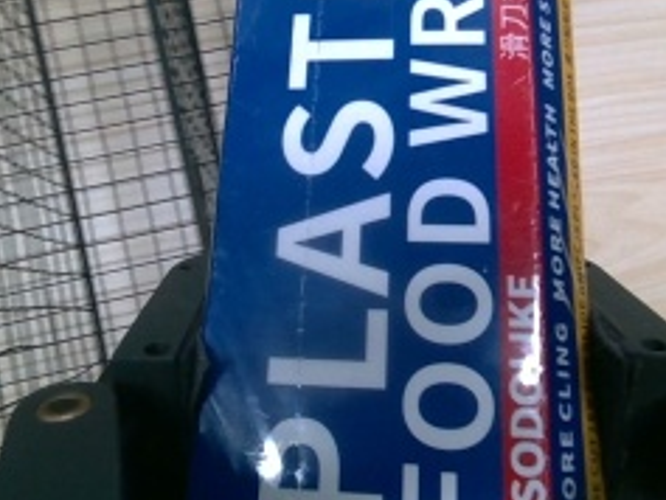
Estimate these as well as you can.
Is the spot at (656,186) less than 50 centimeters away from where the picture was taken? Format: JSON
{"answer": true}
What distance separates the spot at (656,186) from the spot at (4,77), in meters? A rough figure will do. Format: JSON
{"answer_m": 0.35}
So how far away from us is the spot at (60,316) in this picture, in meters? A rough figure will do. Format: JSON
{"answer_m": 0.30}
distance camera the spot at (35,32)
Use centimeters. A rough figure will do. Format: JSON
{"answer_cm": 31}
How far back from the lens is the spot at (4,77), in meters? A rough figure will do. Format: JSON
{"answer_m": 0.30}
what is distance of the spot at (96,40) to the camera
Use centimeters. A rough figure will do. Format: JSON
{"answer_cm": 31}
